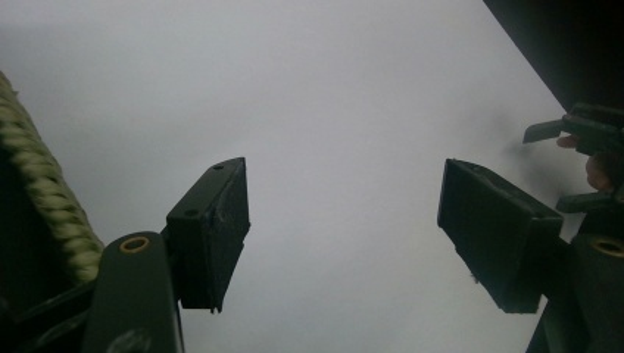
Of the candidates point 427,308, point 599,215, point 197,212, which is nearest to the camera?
point 197,212

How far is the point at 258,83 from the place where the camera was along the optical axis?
27.1 centimetres

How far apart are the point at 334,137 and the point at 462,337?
8.31 inches

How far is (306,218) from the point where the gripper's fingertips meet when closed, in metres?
0.14

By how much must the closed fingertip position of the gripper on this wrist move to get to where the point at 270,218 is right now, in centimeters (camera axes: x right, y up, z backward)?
(-4.1, -2.9, -12.5)

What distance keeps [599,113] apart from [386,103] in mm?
250

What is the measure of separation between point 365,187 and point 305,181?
5.9 centimetres

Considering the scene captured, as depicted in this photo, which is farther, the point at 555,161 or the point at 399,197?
the point at 555,161

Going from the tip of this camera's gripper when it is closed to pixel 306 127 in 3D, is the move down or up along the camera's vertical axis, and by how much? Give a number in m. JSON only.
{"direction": "up", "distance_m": 0.045}

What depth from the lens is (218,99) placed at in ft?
0.82

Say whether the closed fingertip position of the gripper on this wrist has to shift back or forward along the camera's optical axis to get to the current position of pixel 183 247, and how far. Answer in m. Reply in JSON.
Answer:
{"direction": "back", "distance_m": 0.040}

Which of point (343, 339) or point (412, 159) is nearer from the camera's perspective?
point (343, 339)

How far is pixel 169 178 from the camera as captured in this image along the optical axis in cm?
21.2

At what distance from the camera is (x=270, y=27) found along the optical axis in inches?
11.78

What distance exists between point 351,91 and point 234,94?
0.389ft

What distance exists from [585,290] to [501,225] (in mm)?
22

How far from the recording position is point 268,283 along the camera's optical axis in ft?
0.72

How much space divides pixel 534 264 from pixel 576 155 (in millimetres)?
536

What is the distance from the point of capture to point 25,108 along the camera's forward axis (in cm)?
18.8

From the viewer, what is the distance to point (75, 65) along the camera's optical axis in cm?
20.9

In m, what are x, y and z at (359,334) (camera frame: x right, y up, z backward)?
(0.036, -0.119, -0.240)

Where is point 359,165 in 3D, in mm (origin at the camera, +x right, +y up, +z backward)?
(43, 10, -291)

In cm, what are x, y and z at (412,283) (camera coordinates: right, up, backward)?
(8.7, -9.2, -27.6)

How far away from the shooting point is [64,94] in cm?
20.0

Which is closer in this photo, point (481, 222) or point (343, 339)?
point (481, 222)

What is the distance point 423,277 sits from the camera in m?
0.28

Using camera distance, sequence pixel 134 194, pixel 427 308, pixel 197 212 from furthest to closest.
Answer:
pixel 427 308 → pixel 134 194 → pixel 197 212
